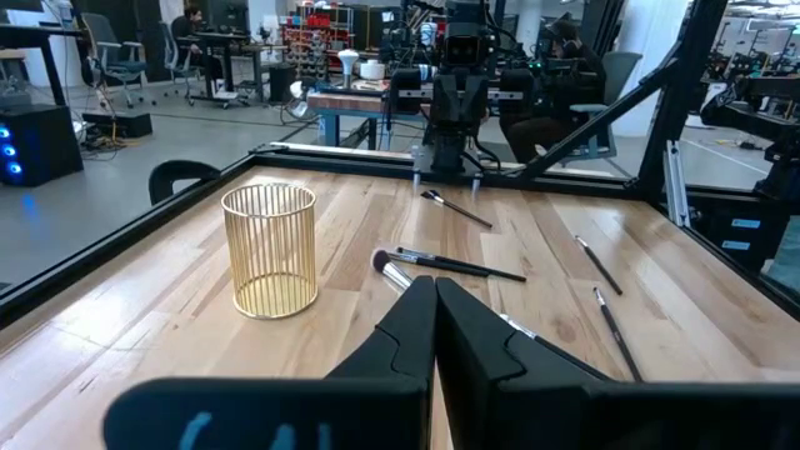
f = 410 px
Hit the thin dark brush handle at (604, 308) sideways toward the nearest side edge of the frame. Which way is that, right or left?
right
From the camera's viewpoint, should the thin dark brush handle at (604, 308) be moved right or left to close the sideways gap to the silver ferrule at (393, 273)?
left
